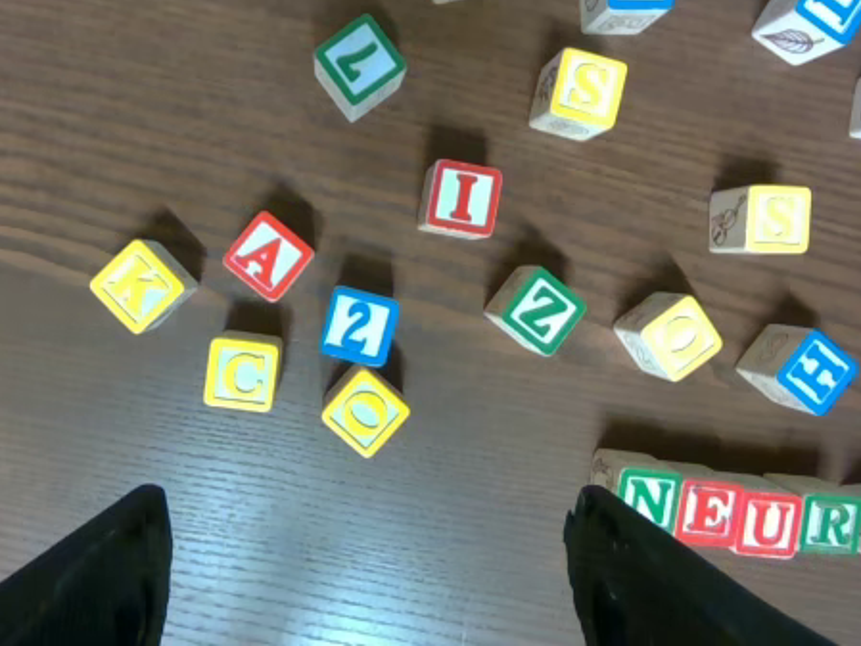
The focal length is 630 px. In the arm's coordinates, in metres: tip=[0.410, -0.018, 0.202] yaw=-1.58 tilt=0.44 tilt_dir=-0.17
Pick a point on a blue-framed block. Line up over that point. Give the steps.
Blue-framed block: at (349, 351)
Where the gripper would land: (329, 359)
Gap right in the picture ≈ 0.009 m
Gap up in the picture ≈ 0.007 m
Picture right, in the arm's axes = (cos(yaw), sin(yaw)) = (cos(-1.58), sin(-1.58)) = (-0.009, -1.000)
Picture up, in the arm's axes = (-sin(yaw), cos(yaw)) = (1.000, -0.009)
Move = gap right × picture right + gap up × picture up = 0.009 × (-0.009, -1.000) + 0.007 × (1.000, -0.009) = (0.007, -0.009) m
New position = tip + move = (0.410, -0.018) + (0.007, -0.009) = (0.417, -0.027) m
Length of the move = √(0.007² + (-0.009)²) = 0.011 m
Lined up to begin with (within 0.02 m)? 0.011 < 0.02, so yes
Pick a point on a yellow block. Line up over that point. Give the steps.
Yellow block: at (367, 413)
Where the gripper would land: (329, 359)
Gap right in the picture ≈ 0.016 m
Gap up in the picture ≈ -0.021 m
Picture right, in the arm's axes = (cos(yaw), sin(yaw)) = (cos(-1.58), sin(-1.58)) = (-0.009, -1.000)
Picture up, in the arm's axes = (-sin(yaw), cos(yaw)) = (1.000, -0.009)
Move = gap right × picture right + gap up × picture up = 0.016 × (-0.009, -1.000) + (-0.021) × (1.000, -0.009) = (-0.021, -0.016) m
New position = tip + move = (0.410, -0.018) + (-0.021, -0.016) = (0.389, -0.034) m
Length of the move = √((-0.021)² + (-0.016)²) = 0.026 m
Lined up to begin with (within 0.02 m)? 0.026 ≥ 0.02, so no
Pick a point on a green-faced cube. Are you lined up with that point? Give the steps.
Green-faced cube: at (537, 309)
Where the gripper would land: (329, 359)
Gap right in the picture ≈ 0.092 m
Gap up in the picture ≈ 0.026 m
Picture right, in the arm's axes = (cos(yaw), sin(yaw)) = (cos(-1.58), sin(-1.58)) = (-0.009, -1.000)
Picture up, in the arm's axes = (-sin(yaw), cos(yaw)) = (1.000, -0.009)
Move = gap right × picture right + gap up × picture up = 0.092 × (-0.009, -1.000) + 0.026 × (1.000, -0.009) = (0.025, -0.092) m
New position = tip + move = (0.410, -0.018) + (0.025, -0.092) = (0.435, -0.110) m
Length of the move = √(0.025² + (-0.092)²) = 0.095 m
Lined up (within 0.02 m)? 0.095 ≥ 0.02, so no
